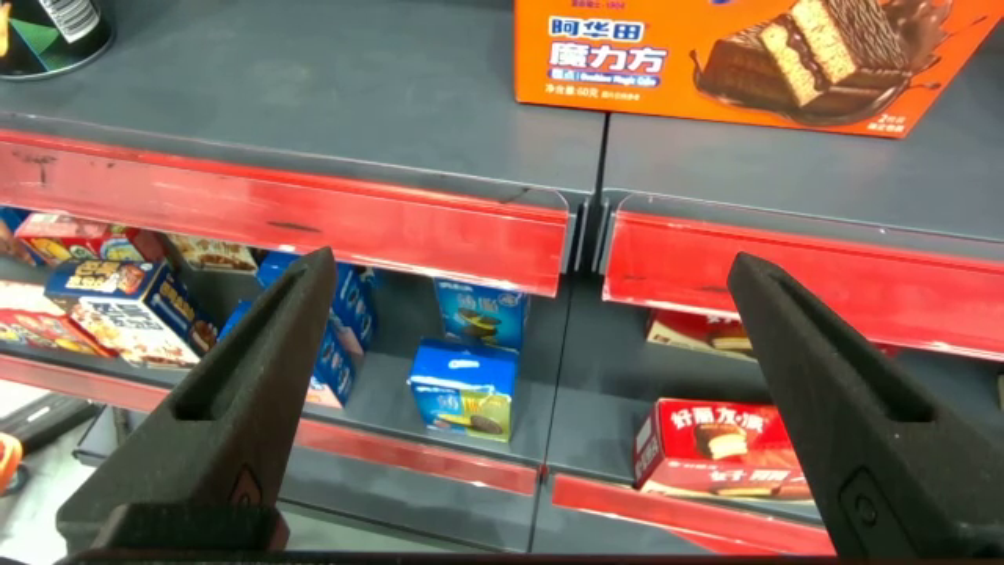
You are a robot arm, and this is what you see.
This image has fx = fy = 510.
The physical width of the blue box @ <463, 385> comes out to ninety-eight millimetres.
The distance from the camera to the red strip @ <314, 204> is two hundred thirty-nine millimetres.
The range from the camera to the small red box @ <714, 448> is four hundred fifty-one millimetres.
